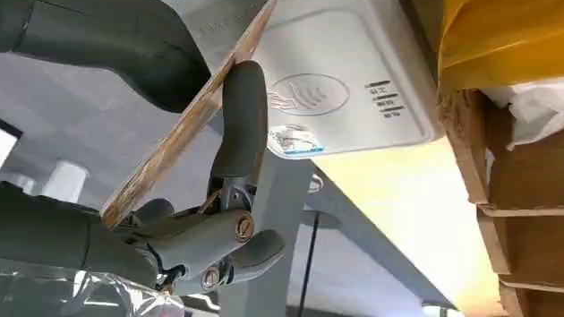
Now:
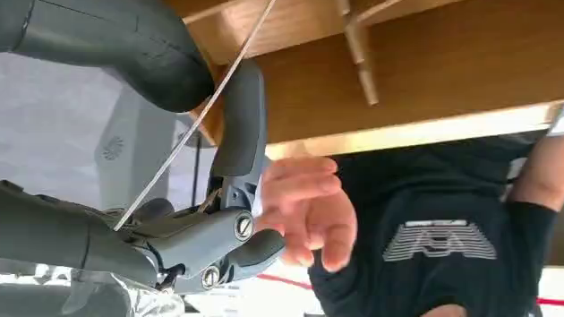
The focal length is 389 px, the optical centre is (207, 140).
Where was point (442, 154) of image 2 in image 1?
out of view
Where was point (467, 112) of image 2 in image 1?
out of view
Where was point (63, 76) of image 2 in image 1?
[190, 144]
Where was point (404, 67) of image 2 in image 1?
out of view
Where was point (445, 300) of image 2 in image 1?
out of view
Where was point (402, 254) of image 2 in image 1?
out of view
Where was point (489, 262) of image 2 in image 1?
out of view
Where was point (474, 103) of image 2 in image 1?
out of view
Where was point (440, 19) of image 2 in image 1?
out of view
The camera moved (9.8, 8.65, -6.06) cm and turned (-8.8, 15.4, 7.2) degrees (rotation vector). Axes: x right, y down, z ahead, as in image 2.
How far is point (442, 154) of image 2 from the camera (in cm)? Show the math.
Match in image 1: out of view, so can't triangulate
Estimated depth ≈ 78.9 cm
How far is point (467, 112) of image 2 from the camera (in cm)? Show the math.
Match in image 1: out of view, so can't triangulate
Estimated depth ≈ 17.5 cm
